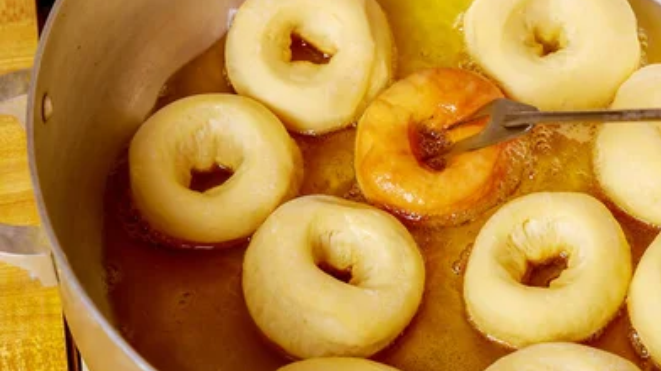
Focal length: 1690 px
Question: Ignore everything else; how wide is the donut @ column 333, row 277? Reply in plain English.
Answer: Looks like 0.085 meters.

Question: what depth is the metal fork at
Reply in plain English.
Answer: Somewhere near 0.810 meters.

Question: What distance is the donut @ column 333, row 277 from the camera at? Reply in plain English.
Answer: I'd estimate 0.805 meters.

